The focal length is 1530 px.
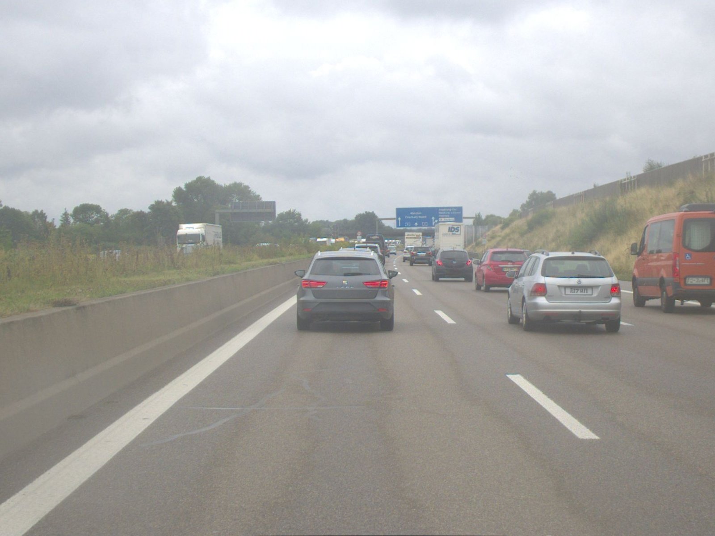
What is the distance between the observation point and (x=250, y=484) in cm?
974

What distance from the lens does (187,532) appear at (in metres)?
8.21

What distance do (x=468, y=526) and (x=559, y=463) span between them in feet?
7.99

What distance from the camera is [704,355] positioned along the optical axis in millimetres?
21968

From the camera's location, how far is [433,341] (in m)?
24.9

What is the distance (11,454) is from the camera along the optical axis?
10438 millimetres

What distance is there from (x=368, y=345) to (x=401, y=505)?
46.5ft

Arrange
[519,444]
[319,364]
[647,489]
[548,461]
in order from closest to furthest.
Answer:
[647,489]
[548,461]
[519,444]
[319,364]

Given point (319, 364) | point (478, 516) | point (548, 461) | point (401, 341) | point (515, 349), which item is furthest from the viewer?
point (401, 341)

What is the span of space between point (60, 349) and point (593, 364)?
30.3 feet

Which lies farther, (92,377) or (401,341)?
(401,341)

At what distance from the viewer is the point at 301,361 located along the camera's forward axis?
20172mm

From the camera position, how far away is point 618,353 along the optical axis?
22.2 metres

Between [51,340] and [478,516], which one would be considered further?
[51,340]

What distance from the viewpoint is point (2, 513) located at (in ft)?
28.4

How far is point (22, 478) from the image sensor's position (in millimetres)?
10019

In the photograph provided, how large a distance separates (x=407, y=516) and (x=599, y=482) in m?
1.89

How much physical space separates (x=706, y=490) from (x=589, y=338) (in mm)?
16122

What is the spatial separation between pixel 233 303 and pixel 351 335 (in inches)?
122

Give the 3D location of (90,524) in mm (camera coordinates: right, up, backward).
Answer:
(-1465, -1397, -8421)

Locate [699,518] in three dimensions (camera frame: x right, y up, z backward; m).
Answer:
(1.95, -1.42, -8.72)

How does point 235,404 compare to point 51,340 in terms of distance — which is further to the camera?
point 235,404

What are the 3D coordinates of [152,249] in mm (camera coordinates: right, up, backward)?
(-4922, 448, -36744)
